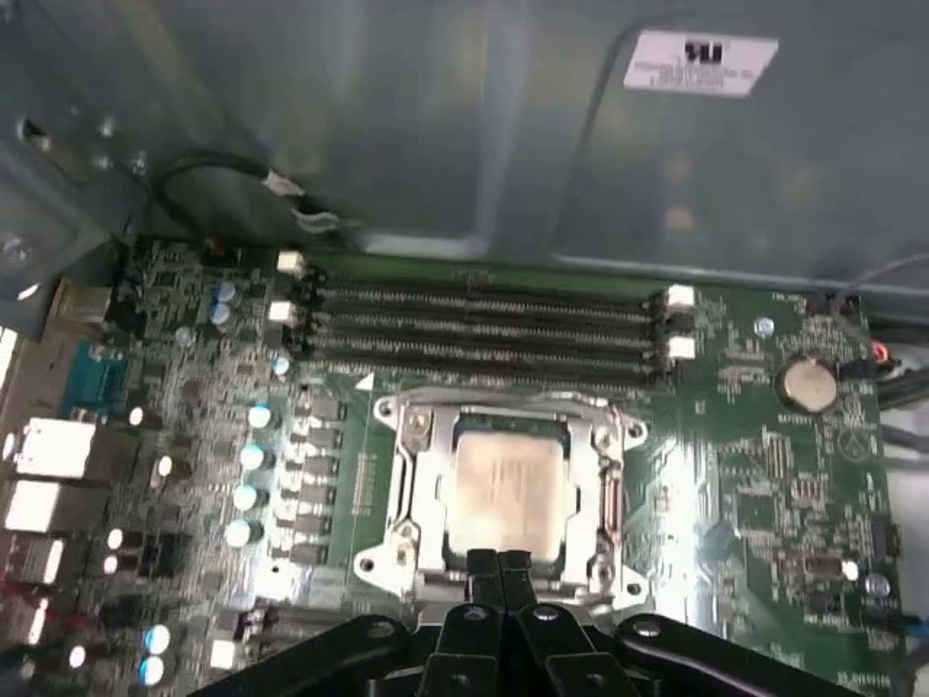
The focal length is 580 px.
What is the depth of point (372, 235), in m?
0.230
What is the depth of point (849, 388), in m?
0.223
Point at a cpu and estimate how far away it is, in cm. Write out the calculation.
Pixel: (504, 492)
Opposite edges: (446, 485), (575, 499)
Size in pixels = √((575 − 446)² + (499 − 485)²) = 130 px
Actual size ≈ 4.6 cm
Distance from the camera = focal length × actual size / size in pixels = 580 × 4.6 / 130 = 20.5 cm
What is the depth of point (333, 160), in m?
0.184
